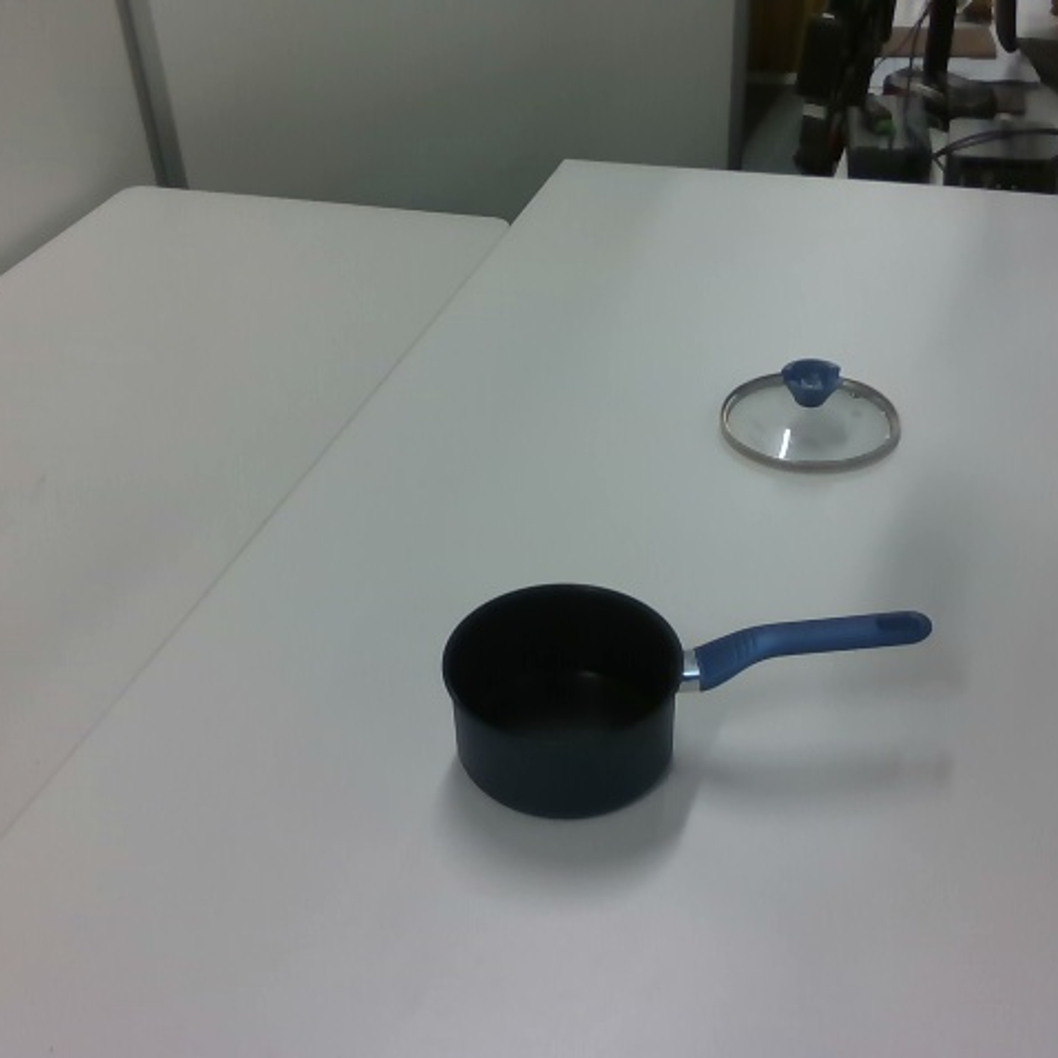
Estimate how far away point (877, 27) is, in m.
1.033
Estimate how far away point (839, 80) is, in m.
1.008
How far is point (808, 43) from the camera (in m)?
0.980
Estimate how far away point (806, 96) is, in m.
0.999
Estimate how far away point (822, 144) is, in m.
1.039
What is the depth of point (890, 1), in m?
1.060
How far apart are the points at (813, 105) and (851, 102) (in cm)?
10.6
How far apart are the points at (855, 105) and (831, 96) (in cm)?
12.2
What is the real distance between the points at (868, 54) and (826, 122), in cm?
9.7
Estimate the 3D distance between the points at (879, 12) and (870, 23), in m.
0.024
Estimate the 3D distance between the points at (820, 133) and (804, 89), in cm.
4.4
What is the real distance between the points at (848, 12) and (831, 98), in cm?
6.1
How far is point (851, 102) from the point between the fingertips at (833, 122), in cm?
4.3
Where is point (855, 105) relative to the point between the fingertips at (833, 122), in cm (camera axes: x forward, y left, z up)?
2.7, -2.5, 2.2
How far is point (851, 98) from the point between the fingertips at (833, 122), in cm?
4.3
